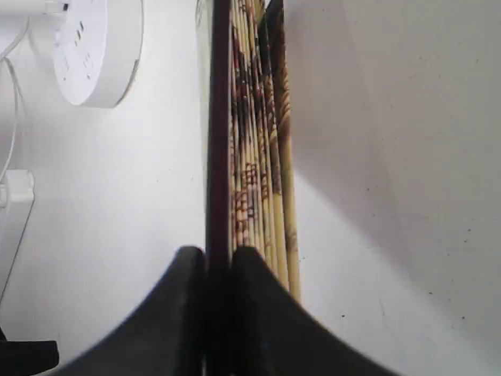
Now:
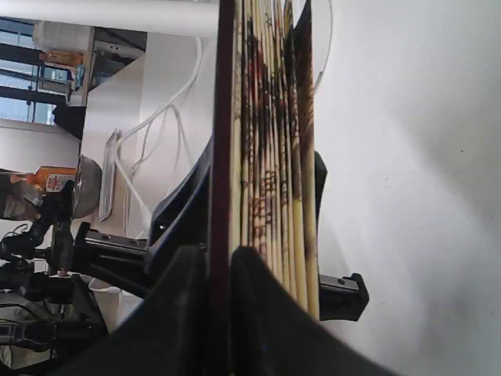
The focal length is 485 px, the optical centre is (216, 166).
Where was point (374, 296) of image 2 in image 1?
hidden
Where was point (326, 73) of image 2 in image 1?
[140, 60]
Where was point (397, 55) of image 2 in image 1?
[195, 57]
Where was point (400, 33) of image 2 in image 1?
[196, 35]
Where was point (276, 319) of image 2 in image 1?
on the gripper
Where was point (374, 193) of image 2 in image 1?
[182, 189]
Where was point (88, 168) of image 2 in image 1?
out of view
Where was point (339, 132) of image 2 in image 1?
[153, 123]
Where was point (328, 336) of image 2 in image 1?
on the gripper
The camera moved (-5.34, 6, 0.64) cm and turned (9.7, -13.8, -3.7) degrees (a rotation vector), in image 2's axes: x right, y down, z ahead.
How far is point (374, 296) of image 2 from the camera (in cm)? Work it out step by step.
Match in image 1: hidden, so can't triangulate
Depth ≈ 33.2 cm
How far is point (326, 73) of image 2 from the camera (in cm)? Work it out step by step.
Match in image 1: (140, 60)
Lens distortion: small
Without the rotation = (140, 60) rotated by (-9.7, 13.8, 3.7) degrees = (262, 144)
Parallax in y = 144 − 73 = 71 px
Pixels from centre = 144 − 166 = -22 px
Depth = (focal length × move down − pixels from centre × move ahead) / parallax = (485 × 6 − (-22) × 0.64) / 71 = (2910 − (-14.08)) / 71 = 2924.08 / 71 = 41.2 cm
